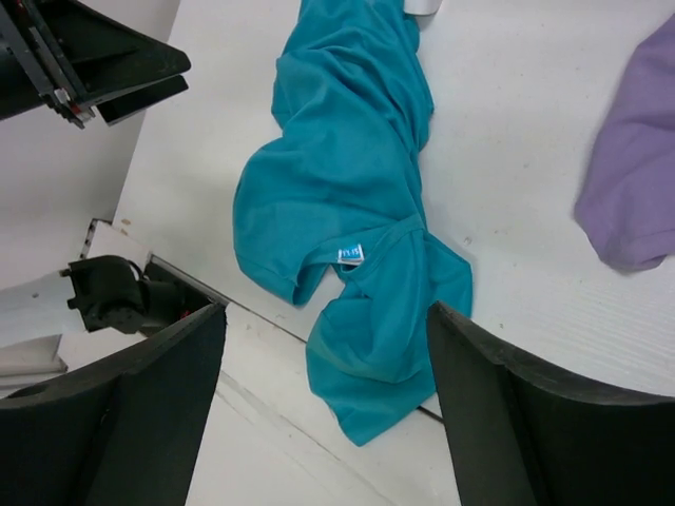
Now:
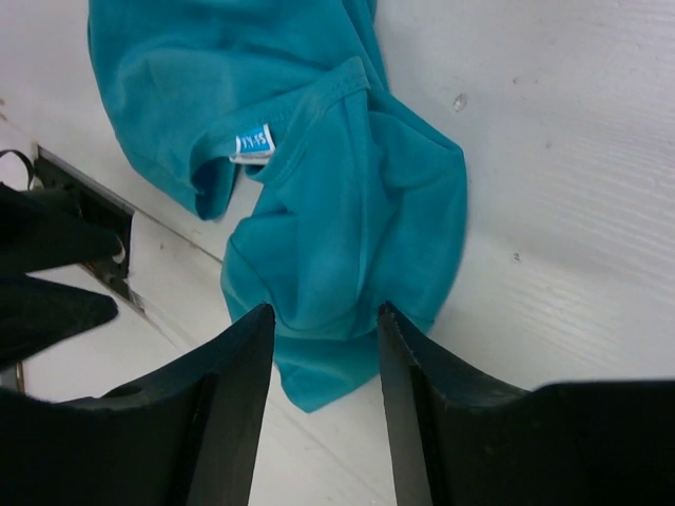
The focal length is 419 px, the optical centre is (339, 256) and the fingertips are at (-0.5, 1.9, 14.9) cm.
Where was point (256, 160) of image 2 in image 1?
[351, 263]
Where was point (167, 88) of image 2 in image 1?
[285, 222]
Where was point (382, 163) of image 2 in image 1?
[428, 267]
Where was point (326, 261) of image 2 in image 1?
[394, 318]
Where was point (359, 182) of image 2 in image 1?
[417, 274]
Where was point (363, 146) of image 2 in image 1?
[420, 255]
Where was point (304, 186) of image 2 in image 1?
[379, 278]
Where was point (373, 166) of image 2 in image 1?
[425, 266]
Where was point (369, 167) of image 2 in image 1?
[423, 266]
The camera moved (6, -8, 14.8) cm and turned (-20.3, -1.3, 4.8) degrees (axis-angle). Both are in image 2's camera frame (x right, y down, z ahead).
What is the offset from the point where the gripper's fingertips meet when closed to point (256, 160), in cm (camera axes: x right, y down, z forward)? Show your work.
Match in image 1: (351, 263)
Lens distortion: small
Corrected for the turn = (351, 263) rotated by (20.3, 1.3, -4.8) degrees = (356, 107)
Disparity in x = 356 − 256 = 100 px
Pixels from centre = 356 − 339 = 17 px
Depth = (focal length × move right − pixels from centre × move ahead) / disparity = (419 × 6 − 17 × 14.8) / 100 = (2514 − 251.6) / 100 = 2262.4 / 100 = 22.6 cm
Right of the camera = (x − centre x) × depth / focal length = (256 − 339) × 22.6 / 419 = -4.5 cm
Down from the camera = (y − centre y) × depth / focal length = (160 − 256) × 22.6 / 419 = -5.2 cm
Offset = (right, down, depth) − fingertips = (-4.5, -5.2, 22.6) − (-0.5, 1.9, 14.9) = (-4.0, -7.1, 7.7) cm
Between the fingers? no
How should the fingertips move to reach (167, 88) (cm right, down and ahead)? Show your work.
Match in image 1: (285, 222)
Lens distortion: small
Corrected for the turn = (285, 222) rotated by (20.3, 1.3, -4.8) degrees = (280, 67)
Disparity in x = 280 − 167 = 113 px
Pixels from centre = 280 − 339 = -59 px
Depth = (focal length × move right − pixels from centre × move ahead) / disparity = (419 × 6 − (-59) × 14.8) / 113 = (2514 − (-873.2)) / 113 = 3387.2 / 113 = 30.0 cm
Right of the camera ≈ -12.5 cm
Down from the camera ≈ -12.2 cm
Offset = (right, down, depth) − fingertips = (-12.5, -12.2, 30.0) − (-0.5, 1.9, 14.9) = (-12.0, -14.1, 15.1) cm
Between the fingers? no
